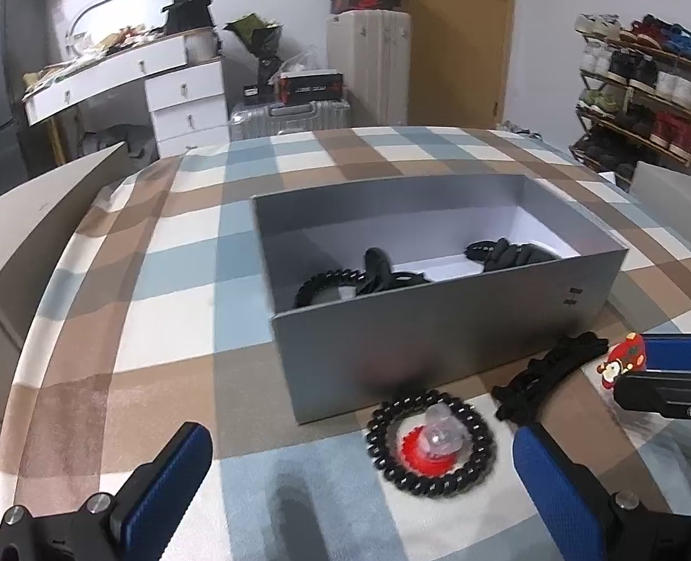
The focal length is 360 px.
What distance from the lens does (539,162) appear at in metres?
0.457

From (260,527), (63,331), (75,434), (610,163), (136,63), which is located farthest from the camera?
(610,163)

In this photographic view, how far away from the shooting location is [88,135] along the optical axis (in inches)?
56.41

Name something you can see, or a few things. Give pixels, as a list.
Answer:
- black bead bracelet [434,446]

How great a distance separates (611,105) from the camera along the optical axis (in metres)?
1.122

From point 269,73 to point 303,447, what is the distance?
1.835 metres

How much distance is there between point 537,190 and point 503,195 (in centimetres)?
2.4

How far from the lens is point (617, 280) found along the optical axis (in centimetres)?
23.0

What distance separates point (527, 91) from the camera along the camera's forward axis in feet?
6.080

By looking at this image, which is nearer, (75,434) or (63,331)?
(75,434)

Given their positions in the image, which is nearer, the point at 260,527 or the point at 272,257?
the point at 260,527

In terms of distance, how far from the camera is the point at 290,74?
121.2 centimetres

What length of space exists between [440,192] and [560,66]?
2.140m

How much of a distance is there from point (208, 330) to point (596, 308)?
0.740 ft

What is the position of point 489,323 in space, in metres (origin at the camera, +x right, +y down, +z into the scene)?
(0.061, 0.017, 0.142)

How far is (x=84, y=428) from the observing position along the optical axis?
137mm

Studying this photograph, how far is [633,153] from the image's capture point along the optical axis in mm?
1137

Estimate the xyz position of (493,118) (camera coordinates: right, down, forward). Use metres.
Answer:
(1.002, -1.161, 2.163)
